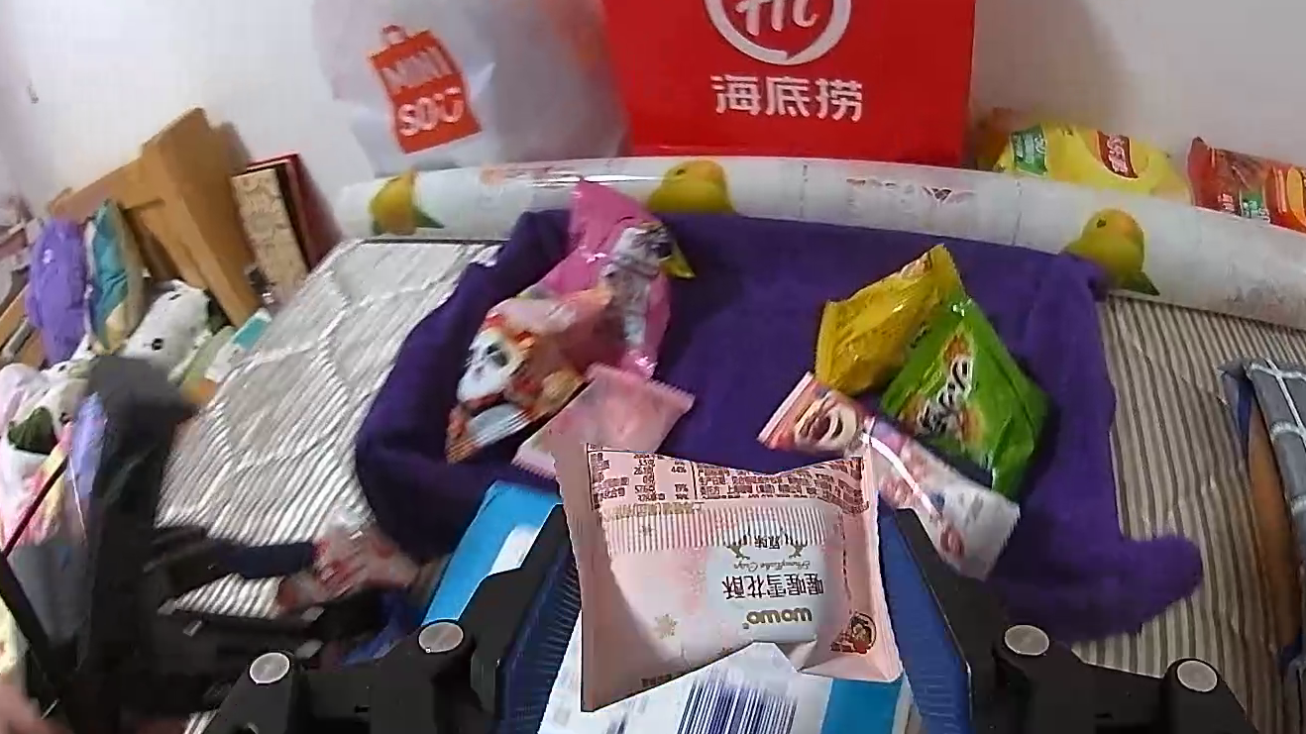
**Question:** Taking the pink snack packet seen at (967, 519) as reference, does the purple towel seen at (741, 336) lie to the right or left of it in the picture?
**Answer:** Left

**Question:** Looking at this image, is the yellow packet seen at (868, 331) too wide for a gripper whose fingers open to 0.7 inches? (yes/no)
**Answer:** Yes

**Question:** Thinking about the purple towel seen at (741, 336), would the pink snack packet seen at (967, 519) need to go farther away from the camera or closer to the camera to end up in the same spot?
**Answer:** Farther

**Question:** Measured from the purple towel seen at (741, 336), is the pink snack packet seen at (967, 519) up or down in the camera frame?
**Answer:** Down

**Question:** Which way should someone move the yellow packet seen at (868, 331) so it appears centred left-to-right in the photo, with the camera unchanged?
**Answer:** Left

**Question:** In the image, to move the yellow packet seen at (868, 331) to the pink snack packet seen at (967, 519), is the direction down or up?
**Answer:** Down

